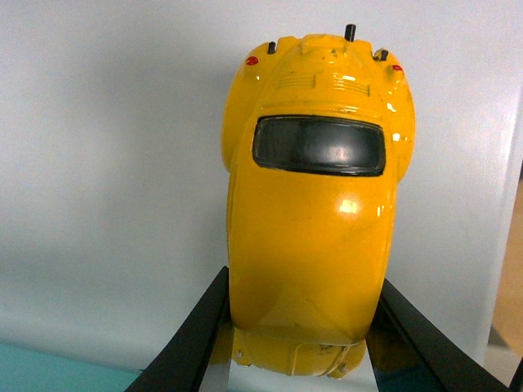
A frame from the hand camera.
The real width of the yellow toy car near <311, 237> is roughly 38 mm.
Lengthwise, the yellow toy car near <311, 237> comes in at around 89 mm.
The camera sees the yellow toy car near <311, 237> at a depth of 68 mm.
